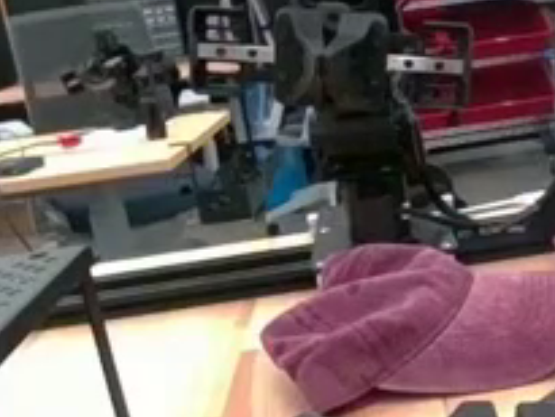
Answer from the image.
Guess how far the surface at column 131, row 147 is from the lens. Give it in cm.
approximately 226.0 cm
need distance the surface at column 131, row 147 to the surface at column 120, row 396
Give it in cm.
approximately 180.8 cm
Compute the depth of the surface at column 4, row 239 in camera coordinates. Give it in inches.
approximately 98.7 in
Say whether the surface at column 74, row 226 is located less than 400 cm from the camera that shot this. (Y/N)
Y
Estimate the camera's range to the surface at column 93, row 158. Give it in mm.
approximately 2178 mm
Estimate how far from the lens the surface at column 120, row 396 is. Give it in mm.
approximately 488 mm
